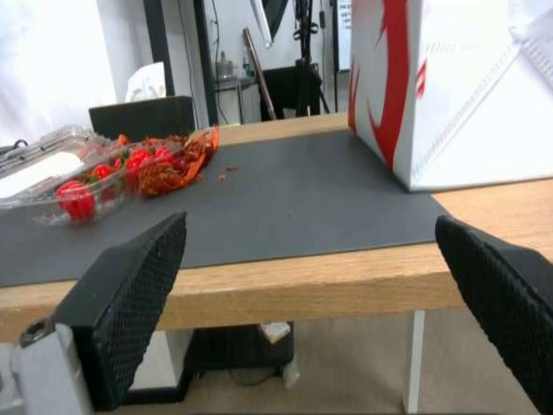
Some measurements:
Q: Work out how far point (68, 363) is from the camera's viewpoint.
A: 0.064 m
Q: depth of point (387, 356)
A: 1.214 m
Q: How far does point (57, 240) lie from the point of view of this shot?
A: 0.296 m
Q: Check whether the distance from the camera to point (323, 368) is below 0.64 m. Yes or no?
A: no
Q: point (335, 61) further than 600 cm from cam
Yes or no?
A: no
